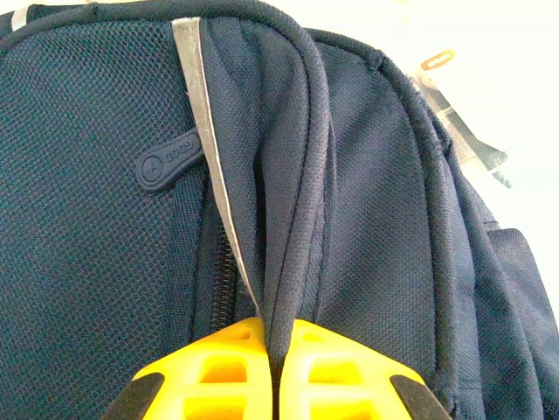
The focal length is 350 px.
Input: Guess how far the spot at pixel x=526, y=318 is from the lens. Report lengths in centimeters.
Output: 14.0 cm
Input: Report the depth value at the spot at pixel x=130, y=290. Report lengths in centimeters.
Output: 10.9 cm
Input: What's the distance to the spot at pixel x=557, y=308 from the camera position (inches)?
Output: 7.0 in
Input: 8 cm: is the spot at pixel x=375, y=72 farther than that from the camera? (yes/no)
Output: yes
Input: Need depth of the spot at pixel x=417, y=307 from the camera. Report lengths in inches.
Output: 3.8 in
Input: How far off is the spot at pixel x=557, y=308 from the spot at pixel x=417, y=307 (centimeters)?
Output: 13.8 cm
